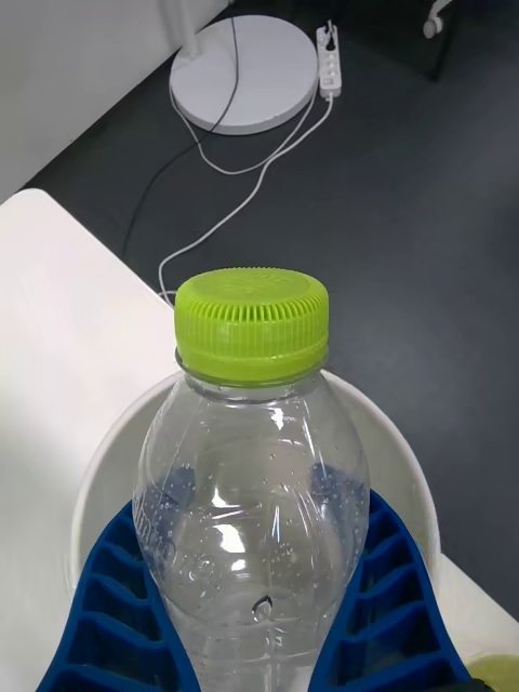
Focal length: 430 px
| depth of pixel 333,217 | 1.40 metres |
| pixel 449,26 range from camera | 1.45 metres |
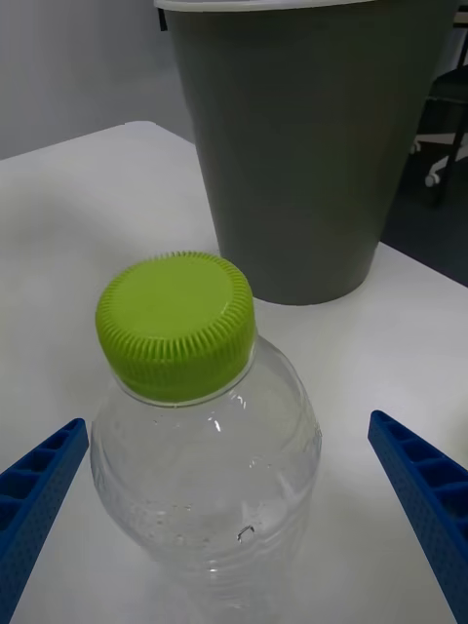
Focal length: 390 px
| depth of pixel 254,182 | 0.28 metres |
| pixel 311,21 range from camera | 0.19 metres |
